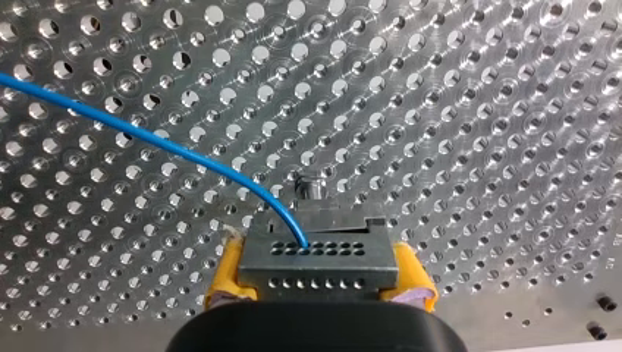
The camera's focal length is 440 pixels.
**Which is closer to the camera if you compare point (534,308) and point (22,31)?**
point (22,31)

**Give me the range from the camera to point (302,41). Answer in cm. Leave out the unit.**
22.6

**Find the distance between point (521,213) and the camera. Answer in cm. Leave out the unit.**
28.2

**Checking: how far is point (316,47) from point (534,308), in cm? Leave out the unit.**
24.4

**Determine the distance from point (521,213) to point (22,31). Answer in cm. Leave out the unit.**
29.6

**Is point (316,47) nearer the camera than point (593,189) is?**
yep

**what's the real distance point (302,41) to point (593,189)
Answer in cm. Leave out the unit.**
20.2

